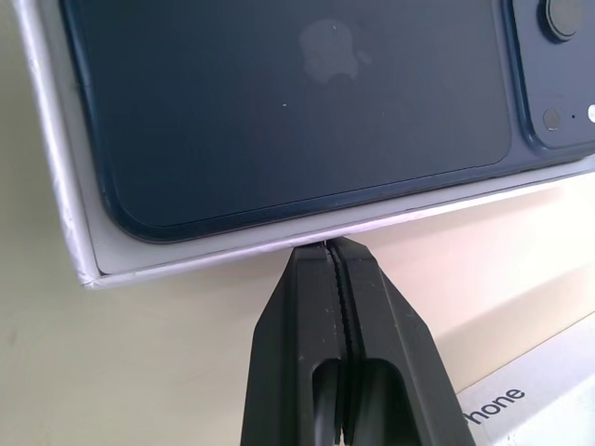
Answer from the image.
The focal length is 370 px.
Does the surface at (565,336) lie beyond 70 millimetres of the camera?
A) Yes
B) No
A)
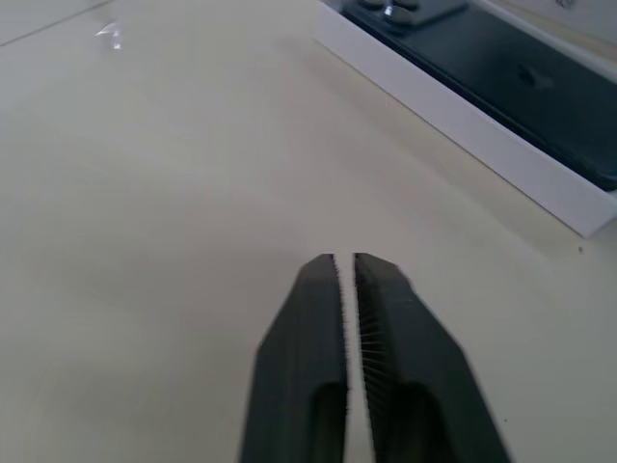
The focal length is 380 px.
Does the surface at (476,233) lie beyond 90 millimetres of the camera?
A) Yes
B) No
A)
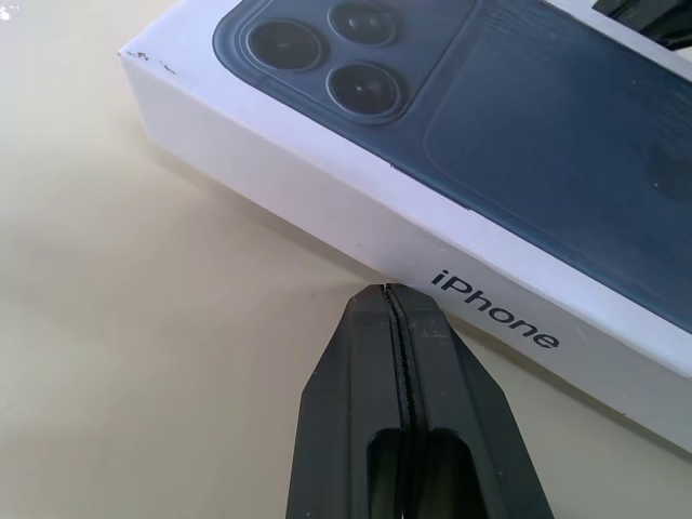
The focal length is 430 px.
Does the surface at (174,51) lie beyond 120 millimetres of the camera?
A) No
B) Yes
A)
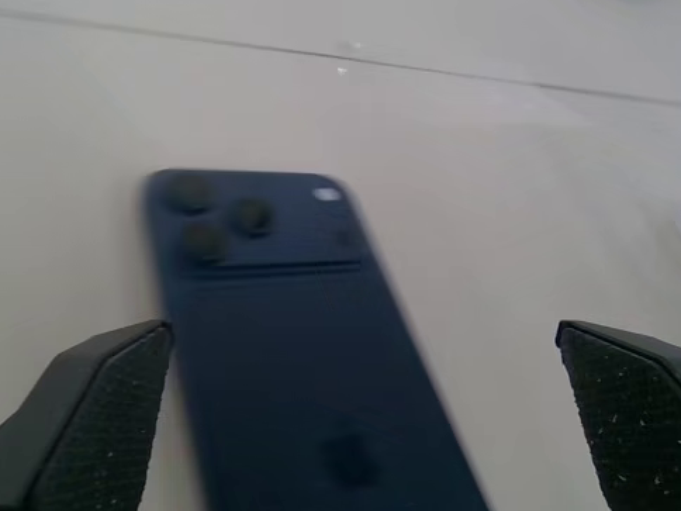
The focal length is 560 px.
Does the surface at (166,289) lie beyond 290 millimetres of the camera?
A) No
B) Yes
A)
